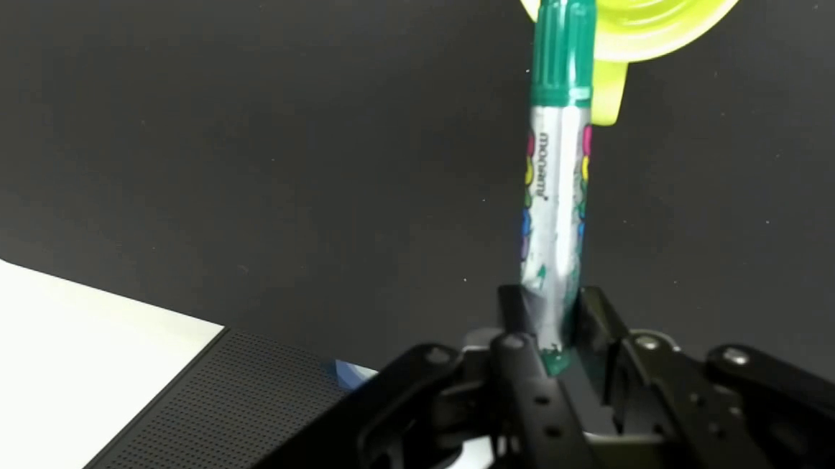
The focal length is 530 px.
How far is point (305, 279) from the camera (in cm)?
44.6
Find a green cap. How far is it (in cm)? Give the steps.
Location: (565, 26)
Edges: (534, 51), (593, 54)
Size in the image = √((593 − 534)² + (54 − 51)²) = 59 px
Actual size ≈ 1.6 cm
Depth = focal length × actual size ÷ size in the image = 530 × 1.6 ÷ 59 = 14.4 cm
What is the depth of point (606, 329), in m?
0.14
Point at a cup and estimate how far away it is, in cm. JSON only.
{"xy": [645, 27], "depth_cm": 19.2}
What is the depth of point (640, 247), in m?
0.34
